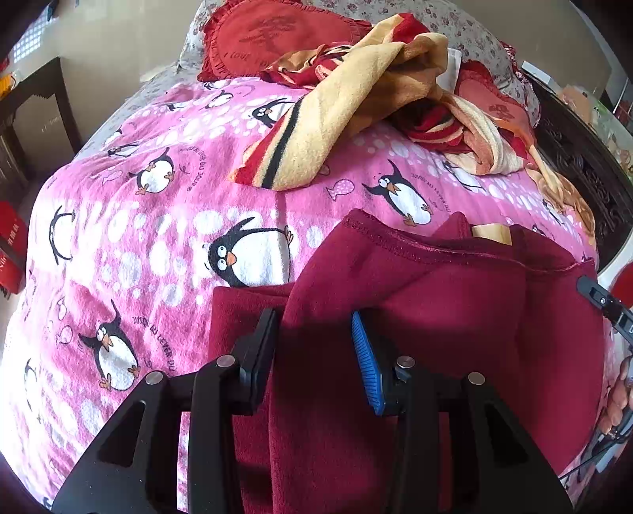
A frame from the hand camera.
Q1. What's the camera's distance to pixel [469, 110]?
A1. 0.187 metres

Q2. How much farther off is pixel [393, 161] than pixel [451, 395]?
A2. 0.116 metres

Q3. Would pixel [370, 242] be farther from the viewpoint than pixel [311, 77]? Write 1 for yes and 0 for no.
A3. 0

